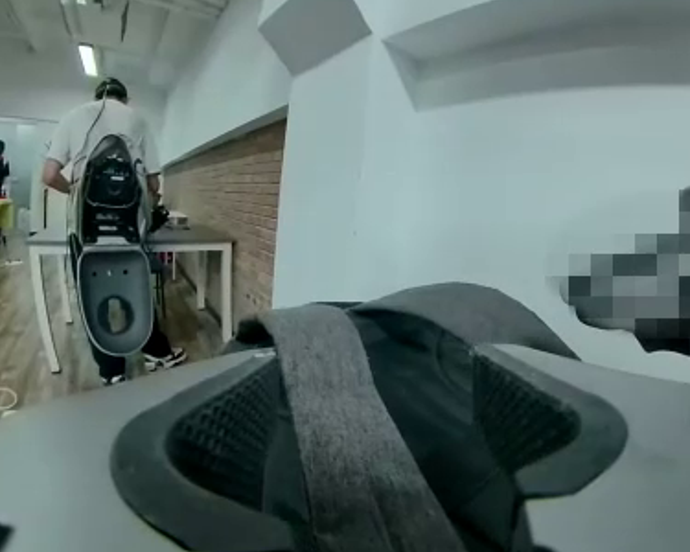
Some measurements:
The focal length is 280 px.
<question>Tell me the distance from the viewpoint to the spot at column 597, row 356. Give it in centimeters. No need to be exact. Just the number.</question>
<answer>46</answer>
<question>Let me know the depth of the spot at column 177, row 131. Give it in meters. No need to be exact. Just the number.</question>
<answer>3.24</answer>
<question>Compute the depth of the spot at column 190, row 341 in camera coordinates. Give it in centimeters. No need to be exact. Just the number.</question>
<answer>222</answer>
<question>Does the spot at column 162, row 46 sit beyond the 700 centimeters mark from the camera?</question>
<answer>no</answer>
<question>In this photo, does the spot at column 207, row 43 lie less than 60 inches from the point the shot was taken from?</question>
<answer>no</answer>
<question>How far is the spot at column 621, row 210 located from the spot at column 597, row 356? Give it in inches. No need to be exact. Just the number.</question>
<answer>12</answer>
